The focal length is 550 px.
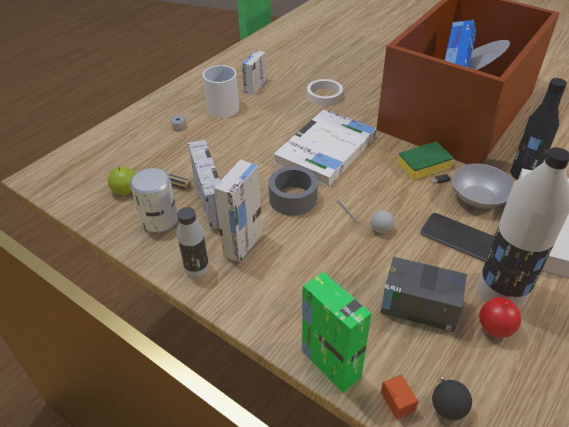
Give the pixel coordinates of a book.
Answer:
(326, 146)

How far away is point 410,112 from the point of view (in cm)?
124.9

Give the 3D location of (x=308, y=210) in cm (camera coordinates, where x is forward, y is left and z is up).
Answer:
(113.6, -5.0, 0.7)

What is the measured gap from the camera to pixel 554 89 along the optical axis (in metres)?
1.051

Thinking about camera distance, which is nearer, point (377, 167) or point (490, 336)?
point (490, 336)

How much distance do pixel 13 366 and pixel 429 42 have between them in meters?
1.569

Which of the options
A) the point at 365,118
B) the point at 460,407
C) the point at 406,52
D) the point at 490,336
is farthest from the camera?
the point at 365,118

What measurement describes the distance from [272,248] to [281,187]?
170mm

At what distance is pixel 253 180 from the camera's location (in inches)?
38.49

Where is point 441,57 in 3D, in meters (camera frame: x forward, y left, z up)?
(1.490, -0.425, 0.423)

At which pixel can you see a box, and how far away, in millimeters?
[424,294], 896 millimeters

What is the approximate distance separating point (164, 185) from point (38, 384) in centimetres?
84.4

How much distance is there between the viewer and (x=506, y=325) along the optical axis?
0.875m

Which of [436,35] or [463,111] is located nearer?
[463,111]

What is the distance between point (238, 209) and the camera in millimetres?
961

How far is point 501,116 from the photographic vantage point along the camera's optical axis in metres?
1.204

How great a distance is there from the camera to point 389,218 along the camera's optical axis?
1.064 meters

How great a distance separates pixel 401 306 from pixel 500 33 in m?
0.849

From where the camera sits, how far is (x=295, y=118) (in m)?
1.378
